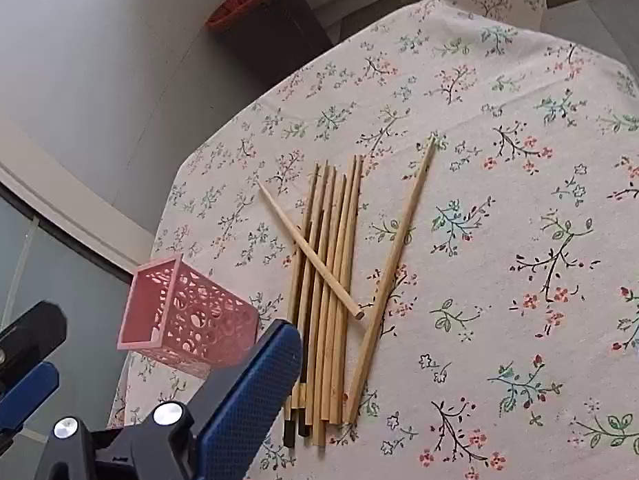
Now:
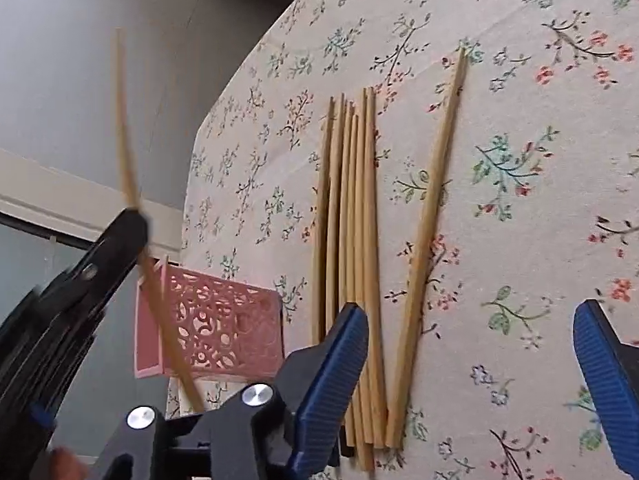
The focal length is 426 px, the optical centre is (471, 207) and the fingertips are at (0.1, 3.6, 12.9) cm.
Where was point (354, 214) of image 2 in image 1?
[333, 248]
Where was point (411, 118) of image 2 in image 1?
[387, 183]
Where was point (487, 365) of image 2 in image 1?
[432, 354]
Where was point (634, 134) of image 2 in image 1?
[546, 205]
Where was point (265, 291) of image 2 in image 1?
[245, 303]
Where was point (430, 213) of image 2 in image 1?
[397, 250]
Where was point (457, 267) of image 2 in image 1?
[414, 287]
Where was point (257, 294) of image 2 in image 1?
[239, 301]
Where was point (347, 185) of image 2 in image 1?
[328, 226]
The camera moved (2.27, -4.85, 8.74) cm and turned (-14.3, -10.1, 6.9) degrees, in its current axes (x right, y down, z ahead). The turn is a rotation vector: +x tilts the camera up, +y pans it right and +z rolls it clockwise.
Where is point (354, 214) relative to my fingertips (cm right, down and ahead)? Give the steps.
In image 1: (333, 248)
Lens distortion: small
With the camera's turn undone = (333, 248) rotated by (14.3, 10.1, -6.9) degrees = (411, 153)
Parallax in y = 153 - 214 = -61 px
Pixels from centre = 153 - 207 = -54 px
Depth = (focal length · move down - pixels from centre · move ahead) / parallax = (426 · (-4.85) - (-54) · 8.74) / (-61) = (-2066.1 - (-471.96)) / (-61) = -1594.14 / (-61) = 26.1 cm
Right of the camera ≈ -7.4 cm
Down from the camera ≈ 0.5 cm
From the fingertips = (right, down, depth) - fingertips = (-7.4, 0.5, 26.1) - (0.1, 3.6, 12.9) = (-7.5, -3.1, 13.2) cm
Between the fingers? no
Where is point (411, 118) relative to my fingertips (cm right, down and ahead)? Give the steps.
In image 1: (387, 183)
Lens distortion: small
With the camera's turn undone = (387, 183) rotated by (14.3, 10.1, -6.9) degrees = (453, 80)
Parallax in x = 453 - 411 = 42 px
Pixels from centre = 453 - 471 = -18 px
Depth = (focal length · move right - pixels from centre · move ahead) / parallax = (426 · 2.27 - (-18) · 8.74) / 42 = (967.02 - (-157.32)) / 42 = 1124.34 / 42 = 26.8 cm
Right of the camera ≈ -3.9 cm
Down from the camera ≈ -5.7 cm
From the fingertips = (right, down, depth) - fingertips = (-3.9, -5.7, 26.8) - (0.1, 3.6, 12.9) = (-4.0, -9.3, 13.9) cm
Between the fingers? no
